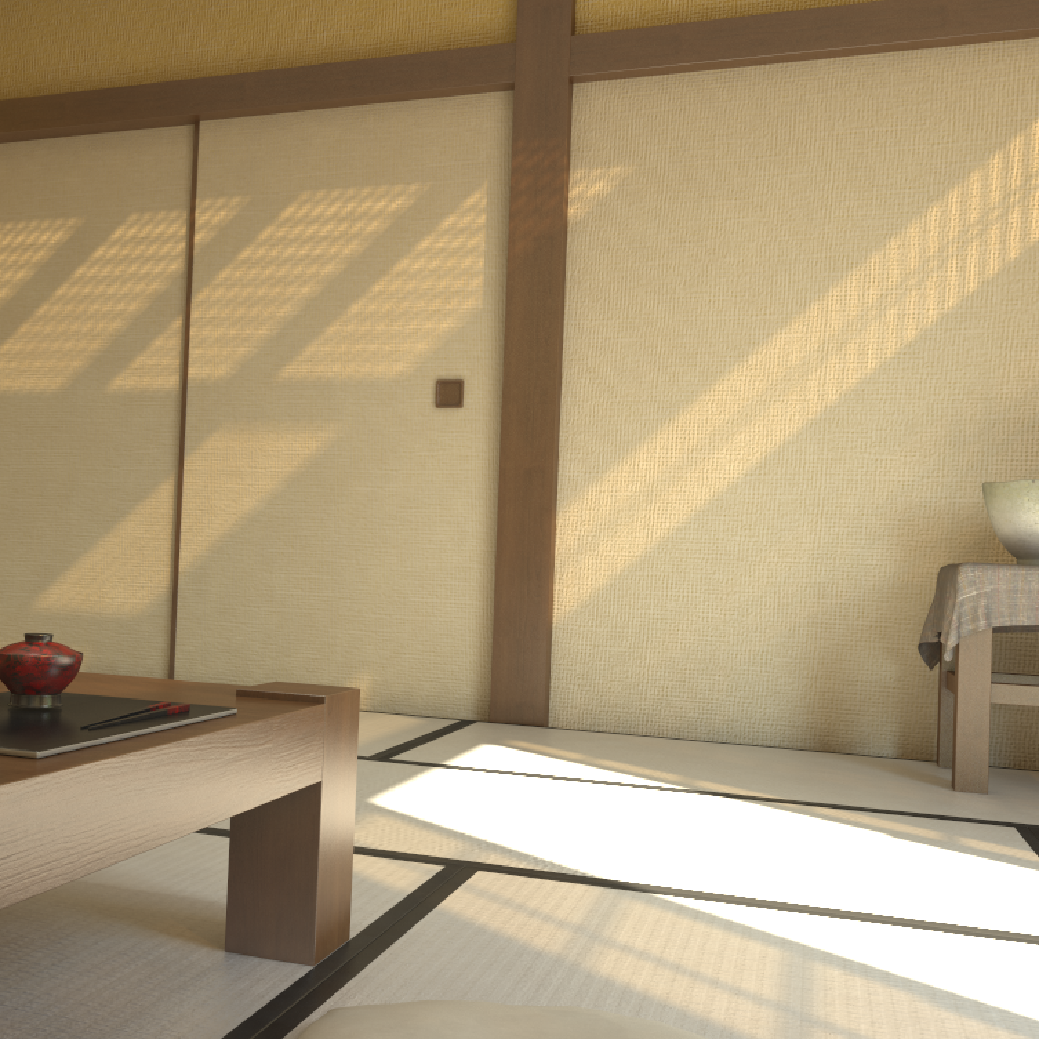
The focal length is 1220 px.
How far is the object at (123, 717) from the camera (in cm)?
132.4
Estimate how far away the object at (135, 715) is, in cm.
131.7
